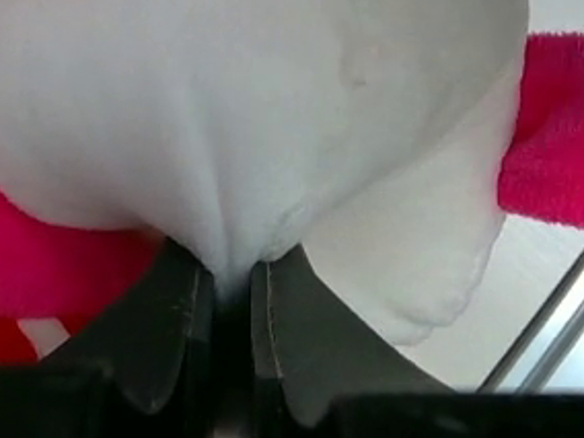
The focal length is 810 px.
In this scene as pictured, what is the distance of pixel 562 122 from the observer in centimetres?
14.8

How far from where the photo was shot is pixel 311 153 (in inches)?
4.32

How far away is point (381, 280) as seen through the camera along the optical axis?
14.9 cm

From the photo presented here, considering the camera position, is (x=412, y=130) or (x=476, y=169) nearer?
(x=412, y=130)

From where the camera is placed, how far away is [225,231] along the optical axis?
10.9 cm

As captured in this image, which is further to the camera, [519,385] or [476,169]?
[476,169]

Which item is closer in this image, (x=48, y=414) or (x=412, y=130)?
(x=48, y=414)

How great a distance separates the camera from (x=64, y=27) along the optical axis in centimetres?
11.2

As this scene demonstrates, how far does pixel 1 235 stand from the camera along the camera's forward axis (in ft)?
0.44

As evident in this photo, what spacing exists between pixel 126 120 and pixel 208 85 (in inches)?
0.52

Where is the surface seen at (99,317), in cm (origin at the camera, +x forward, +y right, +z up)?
(9.2, -2.2, -1.1)

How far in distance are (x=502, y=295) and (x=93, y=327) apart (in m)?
0.38

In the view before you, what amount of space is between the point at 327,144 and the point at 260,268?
0.02 m

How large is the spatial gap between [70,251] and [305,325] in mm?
60

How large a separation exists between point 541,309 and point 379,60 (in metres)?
0.36

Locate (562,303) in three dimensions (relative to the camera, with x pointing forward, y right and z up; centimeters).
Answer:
(44.6, 14.3, -4.4)

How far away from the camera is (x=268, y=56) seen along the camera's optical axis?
0.353 ft

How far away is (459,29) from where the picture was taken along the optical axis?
12.3cm

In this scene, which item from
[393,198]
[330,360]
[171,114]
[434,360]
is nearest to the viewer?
[330,360]

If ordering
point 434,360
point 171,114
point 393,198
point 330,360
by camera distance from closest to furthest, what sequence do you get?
point 330,360, point 171,114, point 393,198, point 434,360

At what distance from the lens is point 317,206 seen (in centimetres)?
11.3

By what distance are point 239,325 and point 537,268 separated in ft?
1.23

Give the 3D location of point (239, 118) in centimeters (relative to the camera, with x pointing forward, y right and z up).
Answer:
(10.7, -0.7, 1.4)
